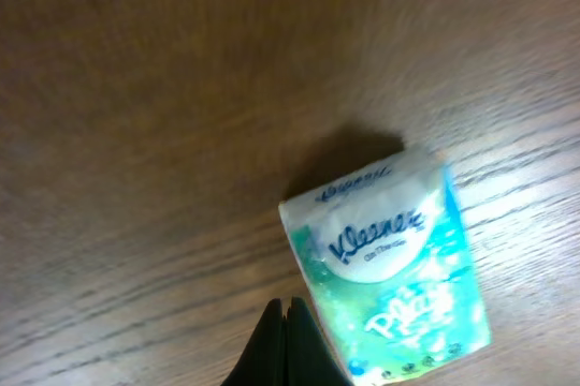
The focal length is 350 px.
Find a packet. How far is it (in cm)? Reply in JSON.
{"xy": [373, 226], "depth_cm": 10.0}
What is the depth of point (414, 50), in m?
0.114
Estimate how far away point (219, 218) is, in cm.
12.2
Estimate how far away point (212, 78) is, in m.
0.108
